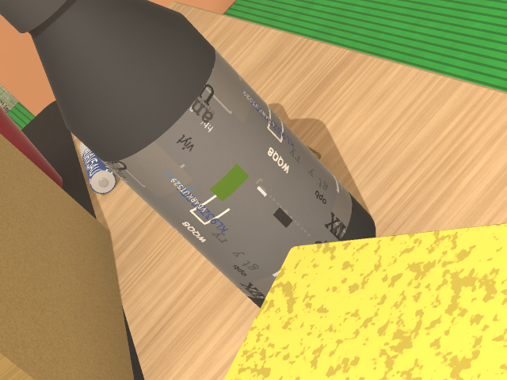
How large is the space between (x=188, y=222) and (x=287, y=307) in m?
0.051

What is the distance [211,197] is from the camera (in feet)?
1.211

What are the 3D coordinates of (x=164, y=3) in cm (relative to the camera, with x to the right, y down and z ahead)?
(-21.4, -44.8, 268.0)

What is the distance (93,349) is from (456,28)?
1.612 m

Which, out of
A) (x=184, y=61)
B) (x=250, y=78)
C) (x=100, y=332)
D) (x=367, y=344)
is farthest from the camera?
(x=250, y=78)

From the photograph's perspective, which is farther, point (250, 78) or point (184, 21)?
point (250, 78)

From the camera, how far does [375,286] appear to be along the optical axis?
326mm

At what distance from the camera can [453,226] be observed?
0.381 meters

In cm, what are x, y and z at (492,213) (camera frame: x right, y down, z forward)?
(7.9, 0.8, 37.1)

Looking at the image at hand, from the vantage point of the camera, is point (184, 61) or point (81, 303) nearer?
point (184, 61)

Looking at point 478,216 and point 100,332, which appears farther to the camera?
point 100,332

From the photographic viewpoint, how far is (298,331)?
1.104ft

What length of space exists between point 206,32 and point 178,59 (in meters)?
0.310

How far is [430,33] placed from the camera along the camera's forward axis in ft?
6.574

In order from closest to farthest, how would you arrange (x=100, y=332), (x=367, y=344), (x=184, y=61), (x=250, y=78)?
(x=367, y=344), (x=184, y=61), (x=100, y=332), (x=250, y=78)

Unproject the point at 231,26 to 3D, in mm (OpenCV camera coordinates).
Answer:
(-12, -93, 638)

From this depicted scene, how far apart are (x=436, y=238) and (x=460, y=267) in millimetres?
17

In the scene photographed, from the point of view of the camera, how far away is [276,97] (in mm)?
537

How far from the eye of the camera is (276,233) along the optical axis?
37.9 centimetres

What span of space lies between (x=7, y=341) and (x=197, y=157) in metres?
0.093

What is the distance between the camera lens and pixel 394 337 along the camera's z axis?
30.5cm

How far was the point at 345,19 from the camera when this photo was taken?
2275 millimetres

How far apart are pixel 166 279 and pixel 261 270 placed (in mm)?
110
